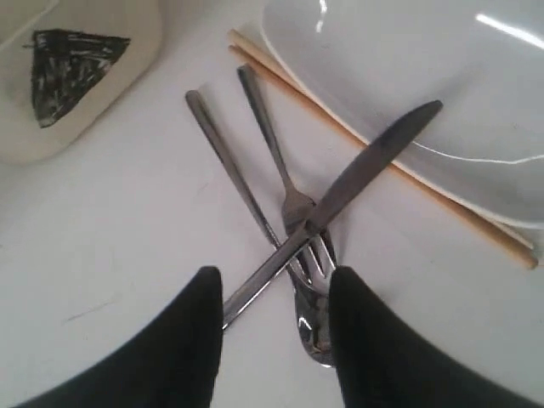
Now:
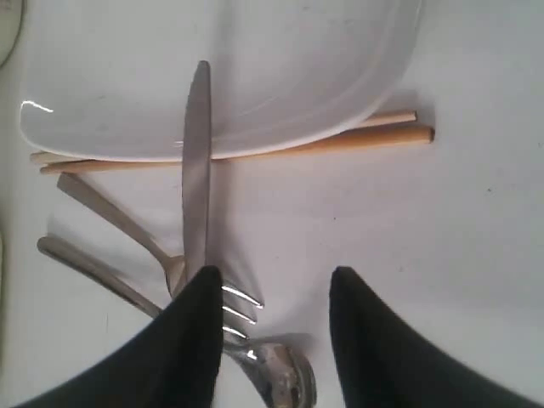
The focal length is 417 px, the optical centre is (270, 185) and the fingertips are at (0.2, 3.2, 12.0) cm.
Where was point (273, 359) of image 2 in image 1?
[325, 310]
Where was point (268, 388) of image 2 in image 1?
[316, 327]
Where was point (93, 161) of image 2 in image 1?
[279, 79]
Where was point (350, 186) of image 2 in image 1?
[454, 252]
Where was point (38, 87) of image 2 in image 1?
out of view
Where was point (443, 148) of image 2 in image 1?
[532, 279]
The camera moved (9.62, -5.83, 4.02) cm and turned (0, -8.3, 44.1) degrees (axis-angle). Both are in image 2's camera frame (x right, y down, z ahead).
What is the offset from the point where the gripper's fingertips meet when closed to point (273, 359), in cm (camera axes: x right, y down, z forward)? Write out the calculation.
Same point in image 1: (325, 310)
Lens distortion: small
Without the rotation = (325, 310) rotated by (0, 8.3, -44.1) degrees = (458, 216)
Disparity in x = 458 - 273 = 185 px
Pixels from centre = 458 - 270 = 188 px
Depth = (focal length * move right - pixels from centre * move ahead) / disparity = (417 * 9.62 - 188 * 4.02) / 185 = (4011.54 - 755.76) / 185 = 3255.78 / 185 = 17.6 cm
Right of the camera = (x - centre x) * depth / focal length = (273 - 270) * 17.6 / 417 = 0.1 cm
Down from the camera = (y - centre y) * depth / focal length = (359 - 185) * 17.6 / 417 = 7.3 cm
Offset = (right, down, depth) - fingertips = (0.1, 7.3, 17.6) - (0.2, 3.2, 12.0) = (-0.1, 4.1, 5.6) cm
Would closing now pinch that exact spot? no
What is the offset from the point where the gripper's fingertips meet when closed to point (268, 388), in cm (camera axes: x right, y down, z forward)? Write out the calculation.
Same point in image 1: (316, 327)
Lens distortion: small
Without the rotation = (316, 327) rotated by (0, 8.3, -44.1) degrees = (464, 235)
Disparity in x = 464 - 268 = 196 px
Pixels from centre = 464 - 270 = 194 px
Depth = (focal length * move right - pixels from centre * move ahead) / disparity = (417 * 9.62 - 194 * 4.02) / 196 = (4011.54 - 779.88) / 196 = 3231.66 / 196 = 16.5 cm
Right of the camera = (x - centre x) * depth / focal length = (268 - 270) * 16.5 / 417 = -0.1 cm
Down from the camera = (y - centre y) * depth / focal length = (388 - 185) * 16.5 / 417 = 8.0 cm
Offset = (right, down, depth) - fingertips = (-0.1, 8.0, 16.5) - (0.2, 3.2, 12.0) = (-0.3, 4.8, 4.5) cm
Would closing now pinch that exact spot? no
